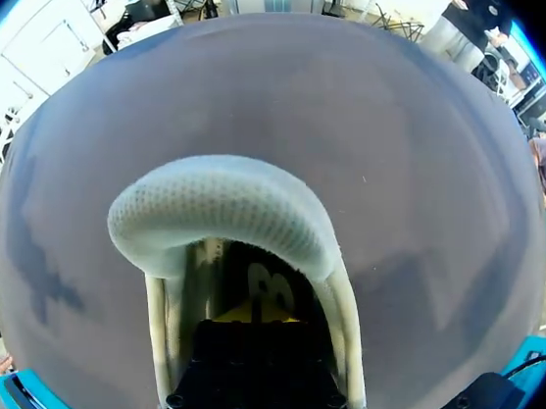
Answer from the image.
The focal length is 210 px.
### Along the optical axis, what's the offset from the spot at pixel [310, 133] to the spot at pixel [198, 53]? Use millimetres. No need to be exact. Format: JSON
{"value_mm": 33}

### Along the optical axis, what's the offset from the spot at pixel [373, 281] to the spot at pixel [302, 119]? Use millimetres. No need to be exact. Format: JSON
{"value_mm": 33}

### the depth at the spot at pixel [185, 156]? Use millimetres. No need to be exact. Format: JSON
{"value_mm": 158}

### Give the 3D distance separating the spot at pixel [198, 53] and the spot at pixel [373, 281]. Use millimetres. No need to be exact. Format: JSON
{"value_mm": 303}

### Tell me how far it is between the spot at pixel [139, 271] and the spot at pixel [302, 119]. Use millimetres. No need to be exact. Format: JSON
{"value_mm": 184}

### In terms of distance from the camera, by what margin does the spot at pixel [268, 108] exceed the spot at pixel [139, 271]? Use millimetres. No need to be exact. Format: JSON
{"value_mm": 36}

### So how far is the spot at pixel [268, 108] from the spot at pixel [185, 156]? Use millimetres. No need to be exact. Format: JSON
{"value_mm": 82}

